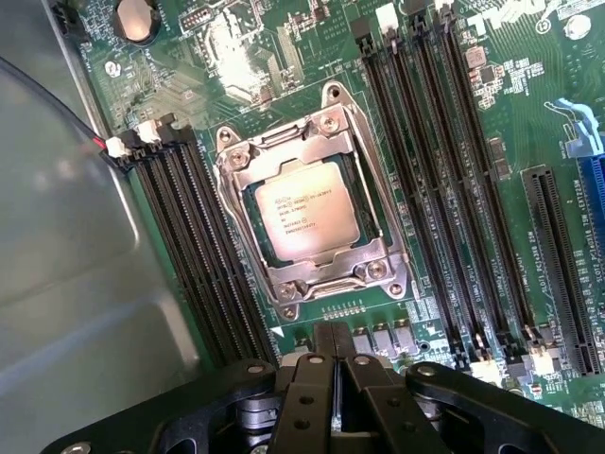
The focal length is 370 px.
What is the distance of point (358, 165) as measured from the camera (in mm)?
165

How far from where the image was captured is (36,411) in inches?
5.23

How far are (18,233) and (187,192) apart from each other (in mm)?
73

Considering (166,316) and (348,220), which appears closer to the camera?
(348,220)

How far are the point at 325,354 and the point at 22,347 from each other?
0.111 meters

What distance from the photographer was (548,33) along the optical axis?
0.141 metres

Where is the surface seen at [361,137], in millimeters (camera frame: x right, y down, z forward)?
(26, -41, 164)

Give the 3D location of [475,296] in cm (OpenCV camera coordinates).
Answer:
(7.8, 2.9, 16.6)

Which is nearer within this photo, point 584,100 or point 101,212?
point 584,100

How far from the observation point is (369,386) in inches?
3.68

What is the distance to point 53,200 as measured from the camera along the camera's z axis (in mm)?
161

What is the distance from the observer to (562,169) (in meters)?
0.150

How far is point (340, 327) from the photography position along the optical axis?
0.478 ft

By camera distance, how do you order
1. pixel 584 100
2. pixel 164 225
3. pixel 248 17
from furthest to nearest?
pixel 164 225 > pixel 248 17 > pixel 584 100

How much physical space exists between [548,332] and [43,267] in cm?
21.6

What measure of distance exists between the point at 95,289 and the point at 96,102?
0.100 metres

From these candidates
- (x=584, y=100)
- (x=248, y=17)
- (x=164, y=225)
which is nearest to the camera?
(x=584, y=100)

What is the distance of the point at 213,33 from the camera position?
0.174m

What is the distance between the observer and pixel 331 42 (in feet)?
0.529

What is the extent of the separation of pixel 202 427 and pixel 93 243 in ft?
0.398

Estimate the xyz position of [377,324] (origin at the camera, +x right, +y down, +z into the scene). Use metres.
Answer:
(0.037, 0.046, 0.184)

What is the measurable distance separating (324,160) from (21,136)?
5.08 inches
